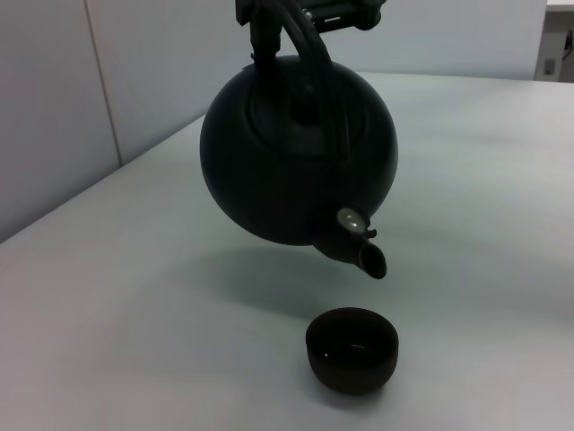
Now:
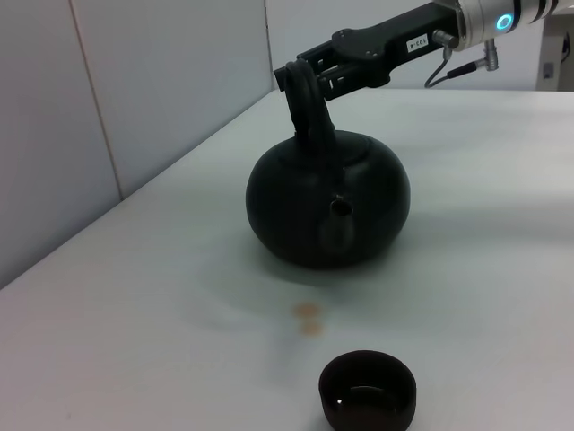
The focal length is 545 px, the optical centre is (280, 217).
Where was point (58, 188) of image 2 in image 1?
[60, 148]
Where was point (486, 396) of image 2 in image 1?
[466, 357]
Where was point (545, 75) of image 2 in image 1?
[546, 72]
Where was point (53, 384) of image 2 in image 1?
[50, 332]
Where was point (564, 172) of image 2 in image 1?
[556, 158]
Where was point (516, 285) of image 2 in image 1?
[502, 259]
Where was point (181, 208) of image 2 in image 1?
[180, 176]
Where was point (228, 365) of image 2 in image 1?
[220, 321]
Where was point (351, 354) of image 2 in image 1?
[339, 311]
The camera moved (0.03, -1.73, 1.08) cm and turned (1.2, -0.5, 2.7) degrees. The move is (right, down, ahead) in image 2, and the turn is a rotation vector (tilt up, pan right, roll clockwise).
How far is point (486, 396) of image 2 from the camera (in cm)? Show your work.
Same point in image 1: (466, 357)
Lens distortion: small
With the camera's turn undone = (466, 357) rotated by (-1.2, 0.5, -2.7) degrees = (479, 361)
Disparity in y = 361 - 396 = -35 px
Pixels from centre = 361 - 217 = 144 px
Depth = (focal length * move down - pixels from centre * move ahead) / disparity = (545 * (-1.73) - 144 * 1.08) / (-35) = (-942.85 - 155.52) / (-35) = -1098.37 / (-35) = 31.4 cm
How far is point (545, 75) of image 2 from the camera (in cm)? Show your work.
Same point in image 1: (546, 72)
Lens distortion: small
With the camera's turn undone = (546, 72) rotated by (-1.2, 0.5, -2.7) degrees = (544, 71)
Disparity in y = 71 - 75 = -4 px, too small to triangulate
Depth by eye: about 162.3 cm
